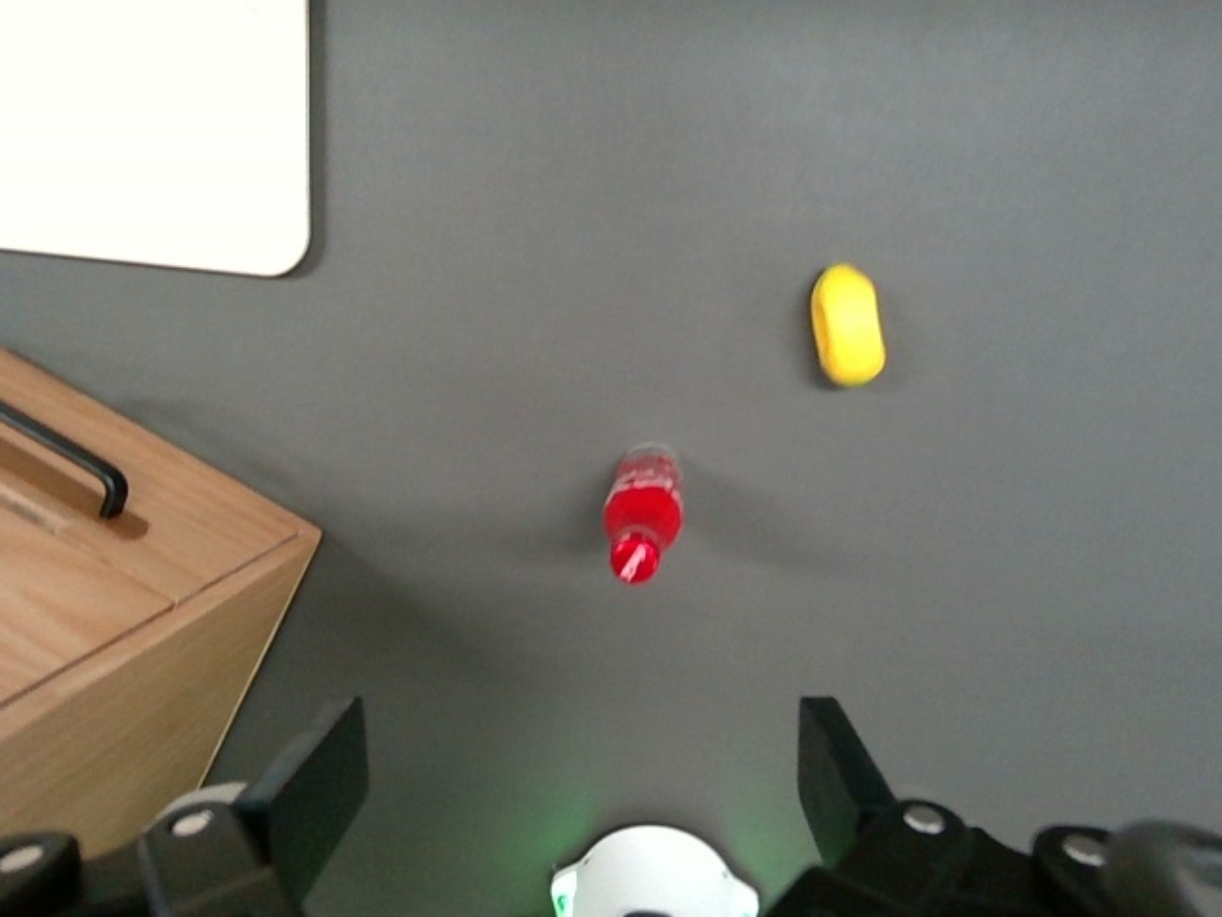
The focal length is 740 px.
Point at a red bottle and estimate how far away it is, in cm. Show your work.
Position in the image: (642, 514)
Endpoints: (604, 513), (682, 513)
Span in pixels = 682 - 604 = 78 px
True span: about 5.1 cm
Depth = focal length * true span / span in pixels = 740 * 5.1 / 78 = 48.4 cm
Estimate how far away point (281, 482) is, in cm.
61.8
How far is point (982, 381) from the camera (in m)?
0.553
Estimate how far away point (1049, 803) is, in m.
0.631
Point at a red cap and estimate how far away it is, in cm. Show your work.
Position in the image: (634, 554)
Endpoints: (617, 575), (652, 540)
Span in pixels = sqrt((652 - 617)^2 + (575 - 540)^2) = 49 px
True span: about 2.8 cm
Depth = focal length * true span / span in pixels = 740 * 2.8 / 49 = 42.3 cm
